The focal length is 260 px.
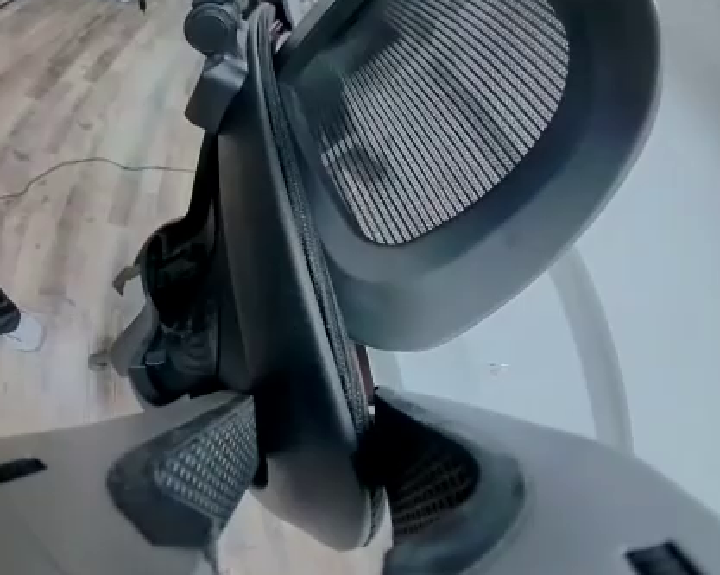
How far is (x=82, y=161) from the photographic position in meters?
0.608

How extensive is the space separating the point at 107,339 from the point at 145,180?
0.724m

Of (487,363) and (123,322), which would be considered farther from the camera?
(487,363)

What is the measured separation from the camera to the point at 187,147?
1111mm

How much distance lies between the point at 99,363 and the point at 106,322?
0.143m

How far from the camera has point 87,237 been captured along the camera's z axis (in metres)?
0.611

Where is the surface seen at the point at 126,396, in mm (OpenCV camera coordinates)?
(-754, 393, 638)

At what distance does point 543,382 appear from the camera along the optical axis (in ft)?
3.544

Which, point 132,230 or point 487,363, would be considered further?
point 487,363

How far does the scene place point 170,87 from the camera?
3.508 feet

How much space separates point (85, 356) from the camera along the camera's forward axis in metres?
0.545

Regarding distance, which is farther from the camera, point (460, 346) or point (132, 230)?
point (460, 346)

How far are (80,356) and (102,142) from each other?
0.918 metres

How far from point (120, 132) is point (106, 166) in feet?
0.789

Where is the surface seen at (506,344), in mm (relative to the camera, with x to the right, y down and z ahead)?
(696, 276, 1187)

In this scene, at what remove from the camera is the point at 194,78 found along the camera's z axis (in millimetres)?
1265

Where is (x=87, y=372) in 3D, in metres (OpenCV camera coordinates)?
(-0.831, 0.300, 0.540)

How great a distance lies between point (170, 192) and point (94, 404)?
0.948 m

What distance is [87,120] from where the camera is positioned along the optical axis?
2.043 ft

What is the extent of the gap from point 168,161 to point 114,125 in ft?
1.077

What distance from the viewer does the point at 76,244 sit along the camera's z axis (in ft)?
1.889
